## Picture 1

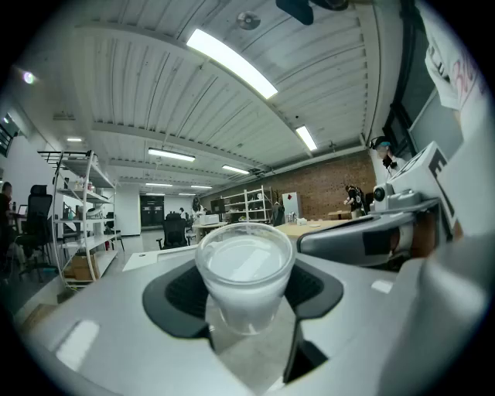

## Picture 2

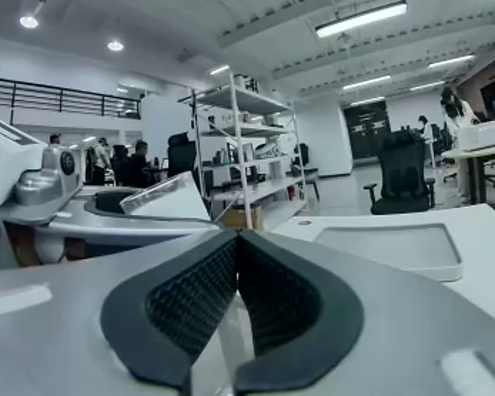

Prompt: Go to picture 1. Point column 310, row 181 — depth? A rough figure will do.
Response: 2.9 meters

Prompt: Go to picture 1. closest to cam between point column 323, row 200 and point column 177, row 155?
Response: point column 177, row 155

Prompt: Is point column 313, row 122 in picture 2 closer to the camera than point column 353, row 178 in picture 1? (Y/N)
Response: N

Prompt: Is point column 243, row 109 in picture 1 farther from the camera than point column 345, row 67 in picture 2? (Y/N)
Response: N

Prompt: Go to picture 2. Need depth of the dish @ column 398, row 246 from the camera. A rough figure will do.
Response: 0.4 meters

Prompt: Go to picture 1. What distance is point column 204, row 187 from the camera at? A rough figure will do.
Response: 4.3 meters

